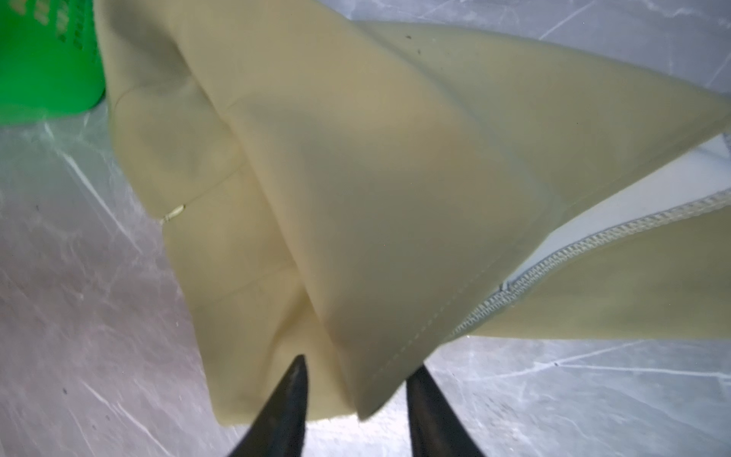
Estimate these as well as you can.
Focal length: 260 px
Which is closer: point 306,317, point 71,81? point 306,317
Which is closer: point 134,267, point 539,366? point 539,366
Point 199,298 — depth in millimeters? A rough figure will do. 193 mm
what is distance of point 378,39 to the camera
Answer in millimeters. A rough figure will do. 173 mm
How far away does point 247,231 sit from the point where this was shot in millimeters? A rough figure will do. 186 mm
